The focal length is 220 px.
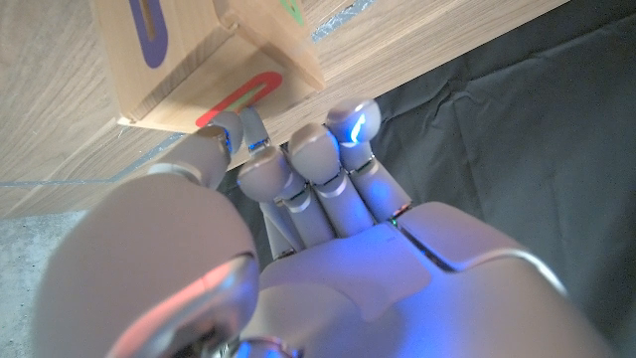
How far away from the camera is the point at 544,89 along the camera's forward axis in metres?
0.369

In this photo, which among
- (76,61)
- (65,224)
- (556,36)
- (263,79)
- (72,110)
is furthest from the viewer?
(65,224)

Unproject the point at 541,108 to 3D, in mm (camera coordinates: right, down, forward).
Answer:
(384, -118, 372)

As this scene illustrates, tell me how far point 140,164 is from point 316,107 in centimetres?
31.8

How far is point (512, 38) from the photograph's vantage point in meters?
0.379

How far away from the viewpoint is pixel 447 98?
1.395ft

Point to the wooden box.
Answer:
(189, 60)

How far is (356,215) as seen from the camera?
0.301 feet

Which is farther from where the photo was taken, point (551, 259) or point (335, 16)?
point (551, 259)

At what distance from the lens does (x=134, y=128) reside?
282mm

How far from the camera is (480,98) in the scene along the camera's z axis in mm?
405

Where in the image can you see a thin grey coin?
(252, 129)

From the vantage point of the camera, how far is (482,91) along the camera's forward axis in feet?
1.323

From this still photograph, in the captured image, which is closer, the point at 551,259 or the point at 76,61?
the point at 76,61

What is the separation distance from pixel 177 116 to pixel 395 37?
0.899 feet

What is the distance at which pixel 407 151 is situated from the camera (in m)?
0.463

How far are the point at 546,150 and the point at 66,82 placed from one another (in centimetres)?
63.3

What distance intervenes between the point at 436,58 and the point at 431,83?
0.193ft

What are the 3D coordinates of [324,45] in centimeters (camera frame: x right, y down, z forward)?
(1.3, -14.4, 24.8)
